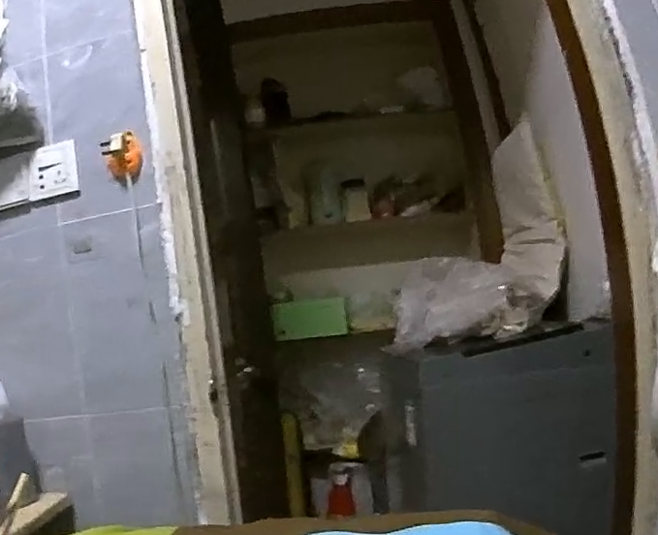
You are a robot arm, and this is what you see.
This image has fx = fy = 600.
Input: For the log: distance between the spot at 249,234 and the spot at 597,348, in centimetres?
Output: Just about 97.3 cm.
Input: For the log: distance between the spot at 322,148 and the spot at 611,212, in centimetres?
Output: Just about 139.4 cm.
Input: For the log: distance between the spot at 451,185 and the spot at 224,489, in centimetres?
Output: Just about 160.4 cm.
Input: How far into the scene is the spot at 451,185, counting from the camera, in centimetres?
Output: It's about 216.6 cm away.
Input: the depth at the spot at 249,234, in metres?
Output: Roughly 1.685 m from the viewpoint.
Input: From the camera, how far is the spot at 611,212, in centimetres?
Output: About 92.9 cm from the camera.
